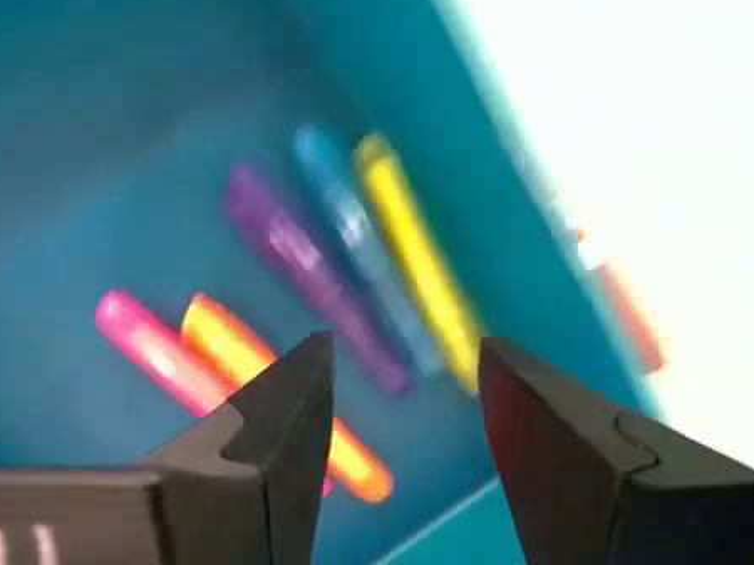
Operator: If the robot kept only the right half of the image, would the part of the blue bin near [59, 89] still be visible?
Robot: no
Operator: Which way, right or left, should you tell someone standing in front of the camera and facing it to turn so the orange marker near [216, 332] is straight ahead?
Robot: right
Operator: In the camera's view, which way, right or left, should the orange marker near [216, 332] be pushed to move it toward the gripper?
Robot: right
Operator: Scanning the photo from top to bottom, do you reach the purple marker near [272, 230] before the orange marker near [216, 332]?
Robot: yes
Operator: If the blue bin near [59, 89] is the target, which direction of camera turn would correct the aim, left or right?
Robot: left
